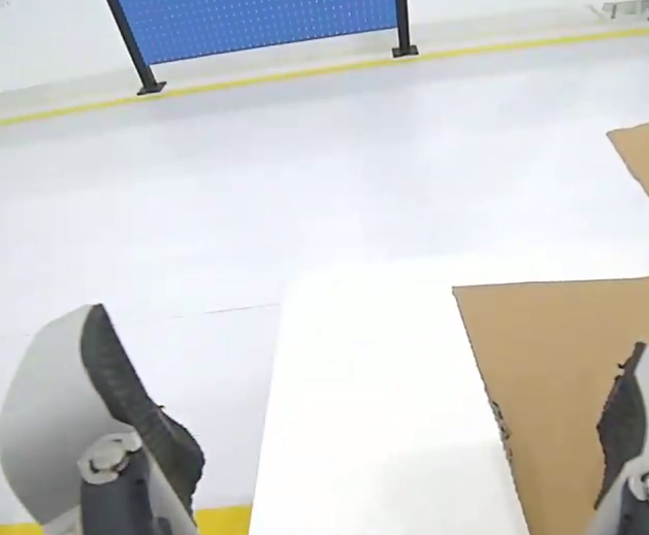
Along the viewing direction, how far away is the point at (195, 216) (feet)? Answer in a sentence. The distance between the camera and the point at (195, 216) comes out to 6.1 feet.
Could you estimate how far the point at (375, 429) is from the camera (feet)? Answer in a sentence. The point at (375, 429) has a depth from the camera of 1.2 feet.
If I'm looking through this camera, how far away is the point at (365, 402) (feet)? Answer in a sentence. The point at (365, 402) lies at roughly 1.3 feet from the camera.
